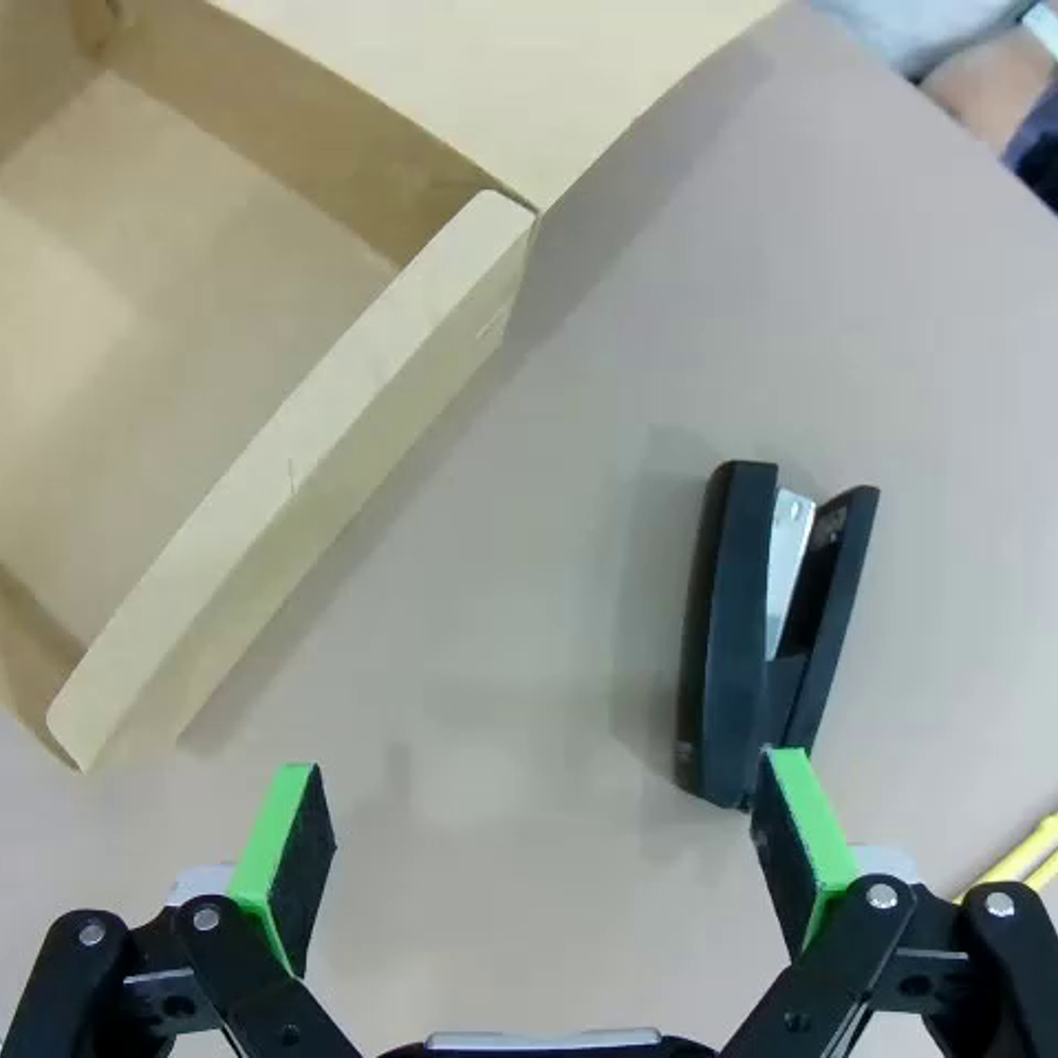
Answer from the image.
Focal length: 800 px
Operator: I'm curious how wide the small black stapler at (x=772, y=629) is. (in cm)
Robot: 5.3cm
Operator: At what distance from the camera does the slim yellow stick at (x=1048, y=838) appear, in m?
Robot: 0.278m
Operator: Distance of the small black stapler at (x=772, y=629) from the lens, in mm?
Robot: 255mm
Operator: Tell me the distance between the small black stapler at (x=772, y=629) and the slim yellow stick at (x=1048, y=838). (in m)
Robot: 0.175m
